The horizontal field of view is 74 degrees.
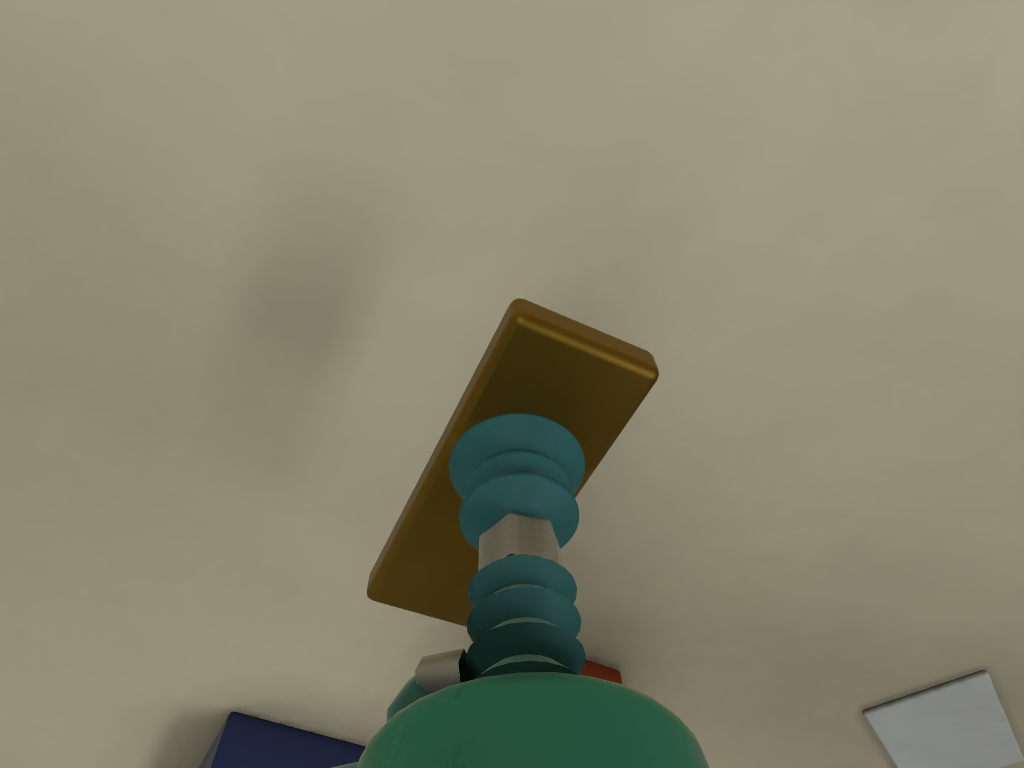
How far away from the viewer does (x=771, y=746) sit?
324 mm

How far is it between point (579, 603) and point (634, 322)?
124 millimetres

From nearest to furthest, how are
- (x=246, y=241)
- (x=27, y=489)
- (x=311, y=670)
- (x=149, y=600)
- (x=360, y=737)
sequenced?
(x=246, y=241) < (x=27, y=489) < (x=149, y=600) < (x=311, y=670) < (x=360, y=737)

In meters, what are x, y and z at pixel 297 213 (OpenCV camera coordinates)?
(-0.057, -0.045, 0.178)

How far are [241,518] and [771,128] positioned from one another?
205 mm

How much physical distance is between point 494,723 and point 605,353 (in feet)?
0.207

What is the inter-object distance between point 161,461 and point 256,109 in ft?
0.397

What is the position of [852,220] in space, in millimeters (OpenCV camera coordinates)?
(92, -44, 183)

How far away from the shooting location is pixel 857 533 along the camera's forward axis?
0.811 feet

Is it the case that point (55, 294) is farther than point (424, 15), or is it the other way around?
point (55, 294)

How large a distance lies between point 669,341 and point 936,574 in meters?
0.156

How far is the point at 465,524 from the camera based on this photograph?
0.112 m

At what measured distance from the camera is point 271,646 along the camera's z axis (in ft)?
0.901

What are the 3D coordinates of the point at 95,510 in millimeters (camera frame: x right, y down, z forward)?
(-143, 44, 233)

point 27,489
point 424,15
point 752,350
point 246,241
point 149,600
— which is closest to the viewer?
point 424,15

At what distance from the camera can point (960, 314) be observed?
0.653 feet

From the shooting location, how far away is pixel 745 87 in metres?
0.164

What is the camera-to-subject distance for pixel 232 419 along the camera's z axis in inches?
8.41

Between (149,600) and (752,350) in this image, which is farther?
(149,600)

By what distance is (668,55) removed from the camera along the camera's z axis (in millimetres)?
160

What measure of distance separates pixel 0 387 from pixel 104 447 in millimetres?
33

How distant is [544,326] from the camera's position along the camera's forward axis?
109mm

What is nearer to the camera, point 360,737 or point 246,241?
point 246,241
